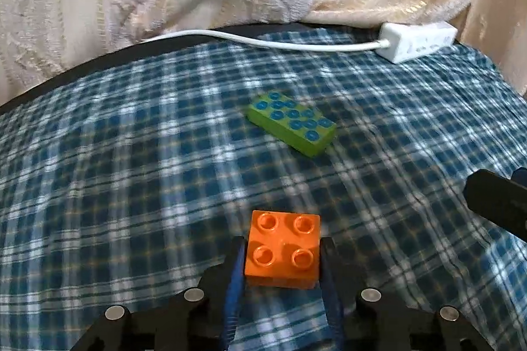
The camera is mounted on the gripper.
Tapping the white power strip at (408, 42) on its right side as the camera sees it: will that move the white power strip away from the dotted green block at (295, 124)? -> no
If someone said the dotted green block at (295, 124) is to the right of the white power strip in this photo, would they be wrong? -> yes
If the image is revealed gradually from the bottom up, which of the dotted green block at (295, 124) or the white power strip appears last? -> the white power strip
Of the statements the white power strip is nearer or the orange brick at (283, 241) is nearer, regarding closeness to the lens, which one is an error? -> the white power strip is nearer
If the white power strip were moved to exactly where the dotted green block at (295, 124) is, would it look bigger in the photo? -> yes
Moving the checked cloth at (105, 190) which way, right or left, would make it less off-centre in the picture? -> right
